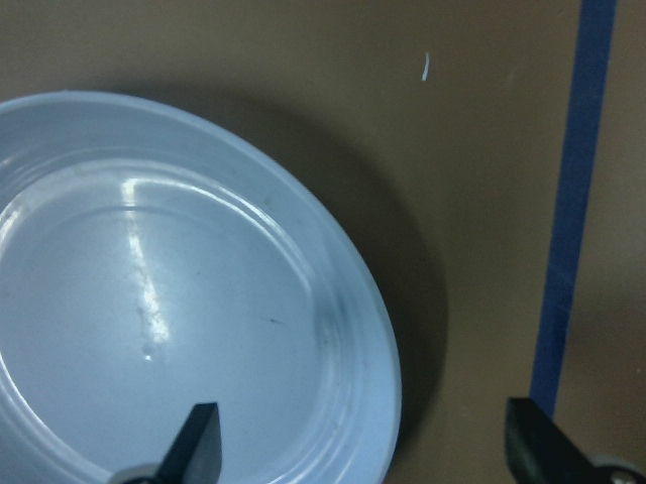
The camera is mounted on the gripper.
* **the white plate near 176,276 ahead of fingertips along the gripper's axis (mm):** 21
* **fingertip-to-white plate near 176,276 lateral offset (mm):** 68 to the left
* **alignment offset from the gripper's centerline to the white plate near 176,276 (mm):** 68 to the left, then 42 up
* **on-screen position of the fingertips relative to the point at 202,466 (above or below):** above
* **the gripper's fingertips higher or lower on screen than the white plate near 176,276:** lower
